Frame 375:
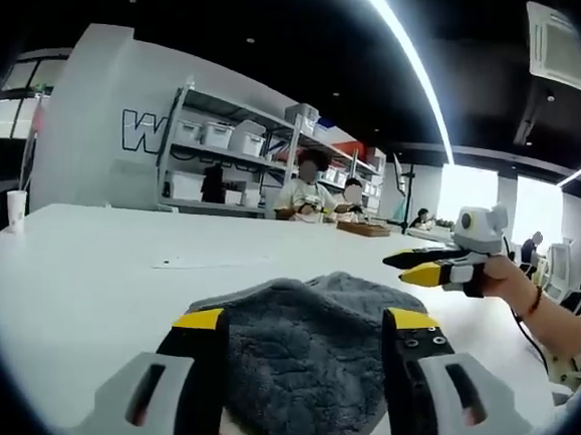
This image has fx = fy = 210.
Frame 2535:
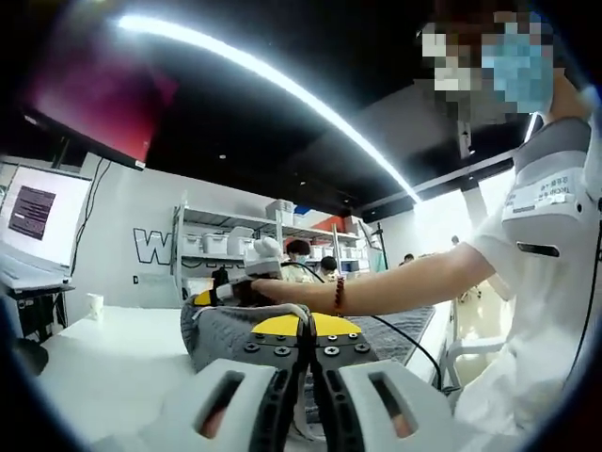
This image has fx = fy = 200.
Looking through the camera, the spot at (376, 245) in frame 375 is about 91 cm away.
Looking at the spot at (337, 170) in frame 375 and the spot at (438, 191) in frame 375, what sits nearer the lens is the spot at (337, 170) in frame 375.
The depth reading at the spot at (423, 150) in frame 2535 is 332 cm.
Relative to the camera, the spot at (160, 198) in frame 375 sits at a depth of 161 cm.
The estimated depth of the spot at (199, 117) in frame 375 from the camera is 224 cm.
